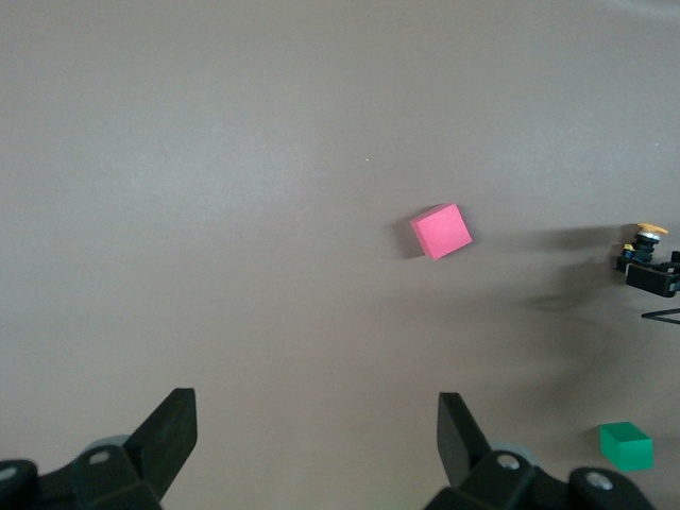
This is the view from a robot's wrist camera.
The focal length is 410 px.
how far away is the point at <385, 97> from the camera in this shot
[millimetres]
603 mm
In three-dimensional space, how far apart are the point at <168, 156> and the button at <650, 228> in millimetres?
722 mm
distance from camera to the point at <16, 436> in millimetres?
680 mm
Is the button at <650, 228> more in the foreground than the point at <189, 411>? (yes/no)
no
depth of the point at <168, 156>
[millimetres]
616 mm
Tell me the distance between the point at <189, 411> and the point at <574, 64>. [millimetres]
685 mm
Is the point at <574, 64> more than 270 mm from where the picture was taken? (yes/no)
yes
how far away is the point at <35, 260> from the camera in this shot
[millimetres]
638 mm
